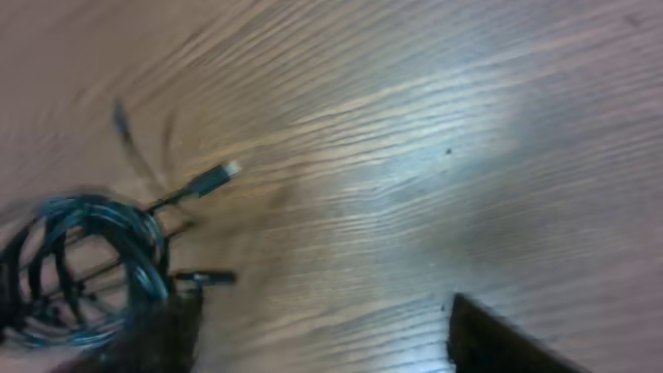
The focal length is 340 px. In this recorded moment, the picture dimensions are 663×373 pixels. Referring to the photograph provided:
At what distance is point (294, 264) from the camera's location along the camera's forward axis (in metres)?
0.299

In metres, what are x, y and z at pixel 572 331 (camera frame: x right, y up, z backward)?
(0.168, -0.101, -0.229)

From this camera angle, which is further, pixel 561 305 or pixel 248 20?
pixel 248 20

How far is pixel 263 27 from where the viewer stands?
29.9 centimetres

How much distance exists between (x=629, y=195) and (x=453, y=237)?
0.112 metres

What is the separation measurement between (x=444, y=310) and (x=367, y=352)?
7.6cm

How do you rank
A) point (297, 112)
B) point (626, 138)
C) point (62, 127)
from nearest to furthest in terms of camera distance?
1. point (626, 138)
2. point (297, 112)
3. point (62, 127)

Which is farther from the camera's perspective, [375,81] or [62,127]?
[62,127]

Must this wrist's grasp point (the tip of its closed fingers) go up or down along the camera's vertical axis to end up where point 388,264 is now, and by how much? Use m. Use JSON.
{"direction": "down", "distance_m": 0.030}

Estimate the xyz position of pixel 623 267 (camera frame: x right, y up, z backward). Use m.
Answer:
(0.193, -0.054, -0.218)

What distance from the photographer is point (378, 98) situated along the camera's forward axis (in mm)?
267

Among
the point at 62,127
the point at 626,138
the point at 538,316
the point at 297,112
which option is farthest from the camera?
the point at 62,127

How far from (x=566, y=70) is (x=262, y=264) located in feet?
0.920

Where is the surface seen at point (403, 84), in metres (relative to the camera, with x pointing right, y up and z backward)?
(0.058, 0.078, -0.260)

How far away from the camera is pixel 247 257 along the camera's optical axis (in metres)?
0.316

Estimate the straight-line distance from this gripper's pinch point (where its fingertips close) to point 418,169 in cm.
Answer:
18.4

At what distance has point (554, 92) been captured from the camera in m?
0.226

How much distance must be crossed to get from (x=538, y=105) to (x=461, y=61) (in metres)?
0.061

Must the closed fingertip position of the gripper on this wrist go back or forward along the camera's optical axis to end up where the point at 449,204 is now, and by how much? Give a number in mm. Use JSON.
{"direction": "forward", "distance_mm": 158}

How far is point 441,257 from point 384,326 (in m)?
0.075

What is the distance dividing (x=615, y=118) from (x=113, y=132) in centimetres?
45.1

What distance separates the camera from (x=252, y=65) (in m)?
0.305

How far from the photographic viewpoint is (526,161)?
23.4 cm

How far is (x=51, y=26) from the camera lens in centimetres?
39.6

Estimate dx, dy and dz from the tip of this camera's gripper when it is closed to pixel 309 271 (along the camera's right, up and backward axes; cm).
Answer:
(-1.7, -4.2, -20.0)

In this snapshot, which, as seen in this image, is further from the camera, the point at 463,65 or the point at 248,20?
the point at 248,20

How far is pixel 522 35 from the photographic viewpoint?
0.231 meters
